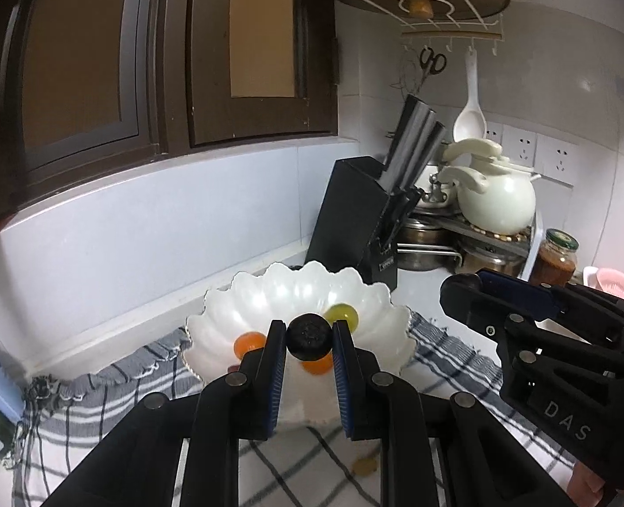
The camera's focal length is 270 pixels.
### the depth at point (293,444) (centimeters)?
23.9 cm

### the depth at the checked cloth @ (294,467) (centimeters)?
21.3 cm

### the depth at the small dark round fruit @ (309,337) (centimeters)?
11.7 cm

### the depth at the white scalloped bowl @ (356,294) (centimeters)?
41.0 cm

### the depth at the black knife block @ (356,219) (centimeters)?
40.3 cm

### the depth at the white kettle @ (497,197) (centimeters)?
36.4 cm

